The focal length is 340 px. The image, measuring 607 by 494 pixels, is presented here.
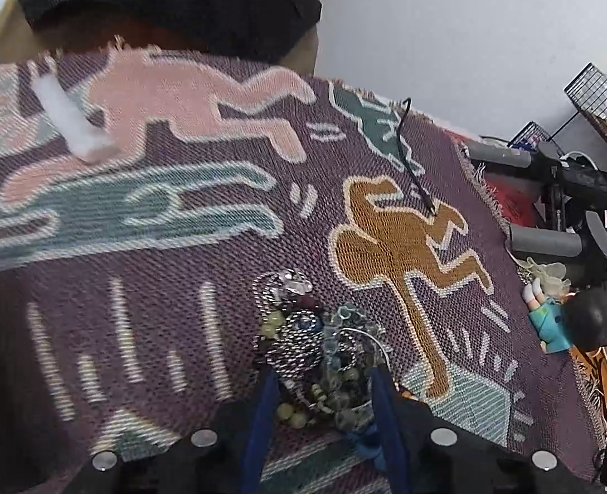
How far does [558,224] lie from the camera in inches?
13.91

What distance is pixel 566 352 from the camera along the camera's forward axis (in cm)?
29.0

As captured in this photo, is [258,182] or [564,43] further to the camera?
[564,43]

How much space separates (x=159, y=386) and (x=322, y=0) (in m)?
1.711

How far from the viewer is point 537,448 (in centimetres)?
20.2

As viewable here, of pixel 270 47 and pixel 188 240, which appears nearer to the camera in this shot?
pixel 188 240

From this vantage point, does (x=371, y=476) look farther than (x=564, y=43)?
No

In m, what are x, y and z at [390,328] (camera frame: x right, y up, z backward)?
(0.057, -0.053, -0.214)

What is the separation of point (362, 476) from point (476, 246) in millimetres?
257

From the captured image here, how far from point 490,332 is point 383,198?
0.150 metres

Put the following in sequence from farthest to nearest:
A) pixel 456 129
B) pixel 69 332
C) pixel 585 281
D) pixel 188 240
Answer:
pixel 456 129 → pixel 585 281 → pixel 188 240 → pixel 69 332

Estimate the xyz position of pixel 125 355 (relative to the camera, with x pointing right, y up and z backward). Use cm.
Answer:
(-8.5, -4.9, -14.0)

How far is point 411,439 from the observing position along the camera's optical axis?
75mm

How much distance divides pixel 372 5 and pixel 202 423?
1.419m

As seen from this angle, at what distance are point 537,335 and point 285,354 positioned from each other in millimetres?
284

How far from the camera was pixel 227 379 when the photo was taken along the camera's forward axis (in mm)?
155

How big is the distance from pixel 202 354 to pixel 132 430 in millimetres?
52

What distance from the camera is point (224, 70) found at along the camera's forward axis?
11.23 inches

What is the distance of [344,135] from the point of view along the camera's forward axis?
32.2 cm

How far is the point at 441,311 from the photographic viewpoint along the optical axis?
0.243m

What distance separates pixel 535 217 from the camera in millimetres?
440

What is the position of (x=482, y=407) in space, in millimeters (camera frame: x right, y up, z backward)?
(131, -115, -206)

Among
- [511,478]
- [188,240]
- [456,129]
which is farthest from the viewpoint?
[456,129]
